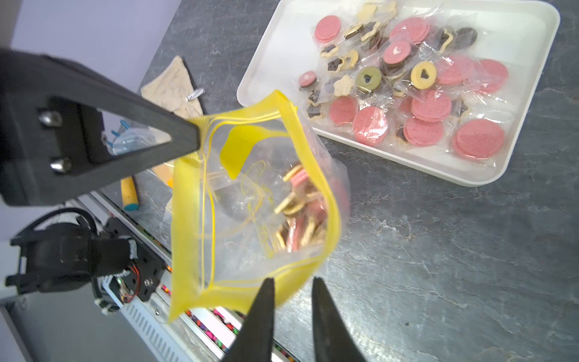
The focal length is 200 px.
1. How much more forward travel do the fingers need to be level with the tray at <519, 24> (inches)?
roughly 9.6 inches
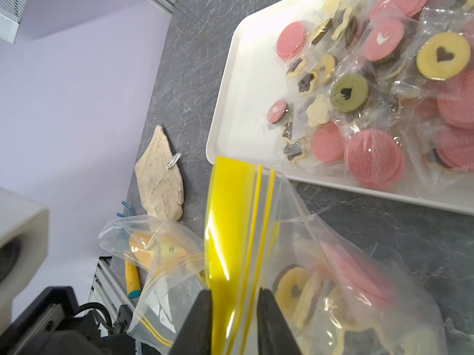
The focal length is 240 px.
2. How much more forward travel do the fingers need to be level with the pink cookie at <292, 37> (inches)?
roughly 11.7 inches
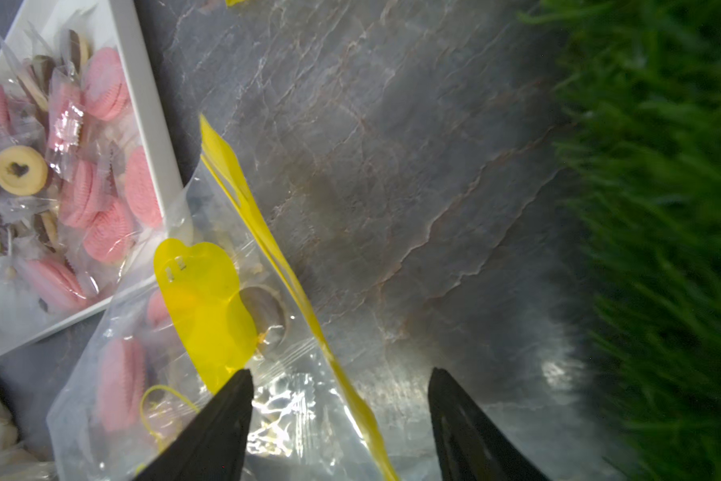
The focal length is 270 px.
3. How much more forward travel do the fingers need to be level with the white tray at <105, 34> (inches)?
roughly 6.6 inches
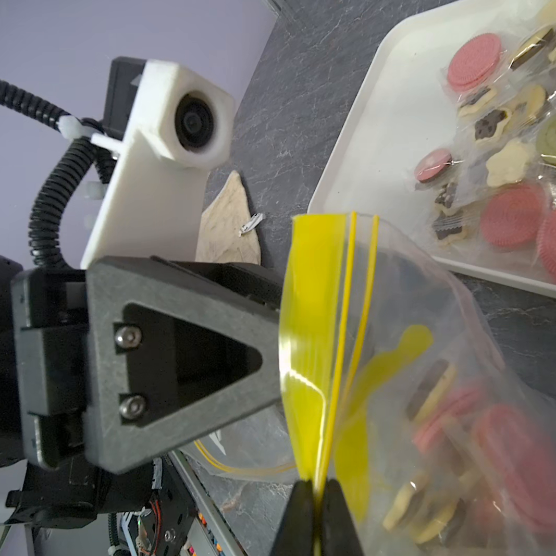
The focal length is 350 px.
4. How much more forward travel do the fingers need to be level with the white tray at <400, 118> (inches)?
roughly 12.7 inches
